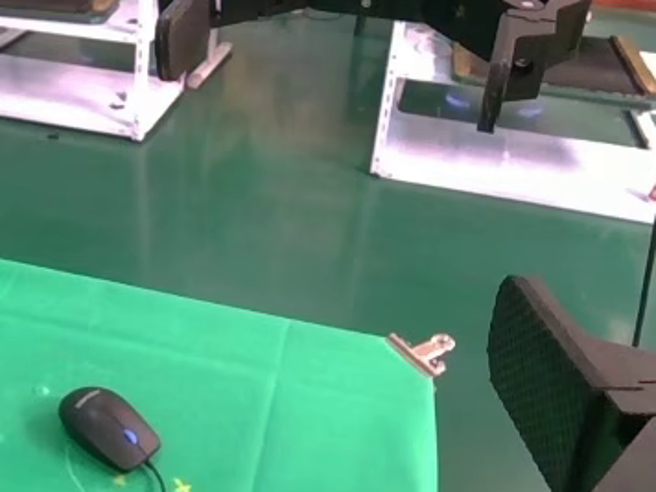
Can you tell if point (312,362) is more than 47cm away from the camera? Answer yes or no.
yes
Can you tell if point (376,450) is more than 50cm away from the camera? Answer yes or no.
yes
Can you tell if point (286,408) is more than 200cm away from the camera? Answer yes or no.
no
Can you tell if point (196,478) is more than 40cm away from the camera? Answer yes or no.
yes
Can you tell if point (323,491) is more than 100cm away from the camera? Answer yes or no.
no
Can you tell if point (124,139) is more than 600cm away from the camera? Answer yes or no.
no
